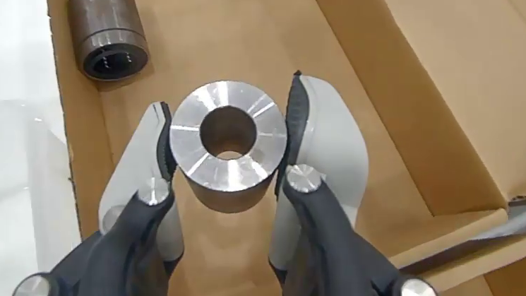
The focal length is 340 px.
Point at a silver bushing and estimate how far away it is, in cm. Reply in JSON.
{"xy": [224, 185], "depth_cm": 10.1}
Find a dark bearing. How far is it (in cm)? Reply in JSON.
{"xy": [108, 27], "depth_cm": 23.8}
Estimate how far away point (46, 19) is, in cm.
31.4
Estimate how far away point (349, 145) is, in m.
0.100
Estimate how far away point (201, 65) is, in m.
0.282
